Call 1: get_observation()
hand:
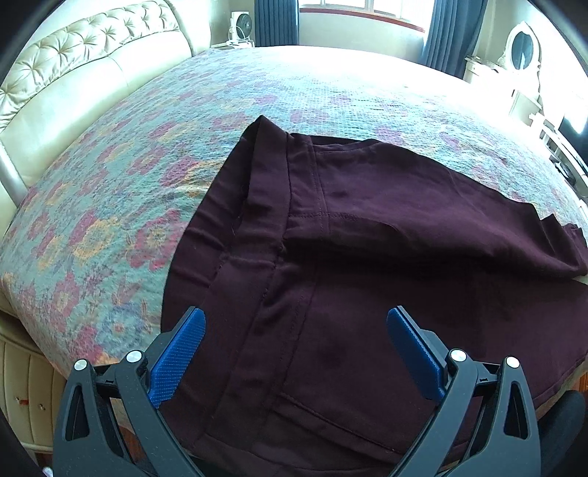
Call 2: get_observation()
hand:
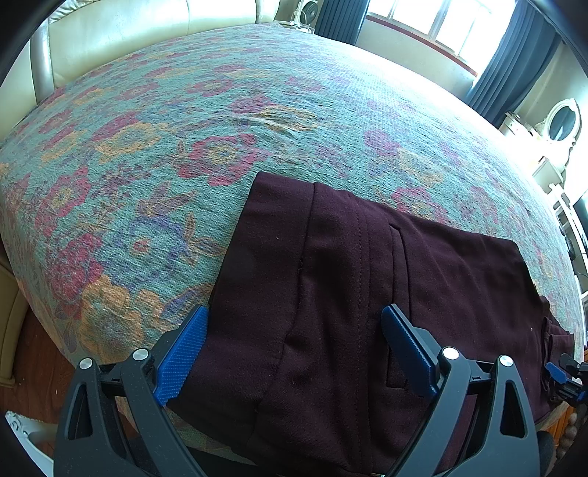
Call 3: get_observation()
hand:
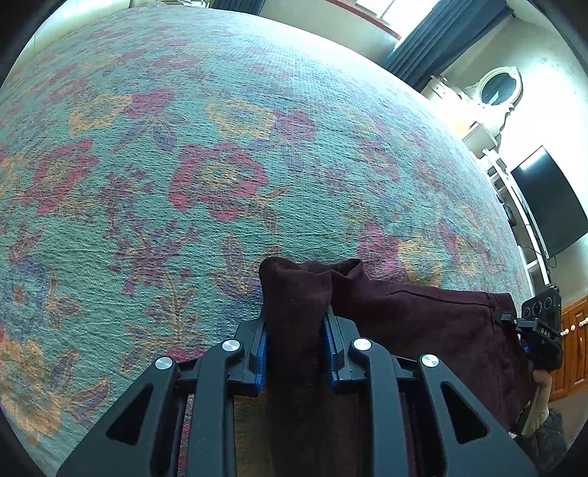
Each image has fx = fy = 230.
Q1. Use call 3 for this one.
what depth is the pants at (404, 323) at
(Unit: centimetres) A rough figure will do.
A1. It's 15 cm away.

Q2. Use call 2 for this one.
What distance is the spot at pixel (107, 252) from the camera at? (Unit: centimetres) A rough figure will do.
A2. Roughly 11 cm.

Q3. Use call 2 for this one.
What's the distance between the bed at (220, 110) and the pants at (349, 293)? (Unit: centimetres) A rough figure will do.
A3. It's about 24 cm.

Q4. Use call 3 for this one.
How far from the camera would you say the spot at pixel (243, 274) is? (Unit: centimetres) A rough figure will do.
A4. 12 cm.

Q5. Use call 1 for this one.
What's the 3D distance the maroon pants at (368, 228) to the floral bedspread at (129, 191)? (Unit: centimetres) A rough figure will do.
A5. Best guess: 32 cm.

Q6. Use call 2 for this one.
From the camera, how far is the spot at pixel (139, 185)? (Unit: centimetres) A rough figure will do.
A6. 14 cm or so.

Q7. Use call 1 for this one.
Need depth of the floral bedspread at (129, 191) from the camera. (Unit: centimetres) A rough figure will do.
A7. That's 25 cm.

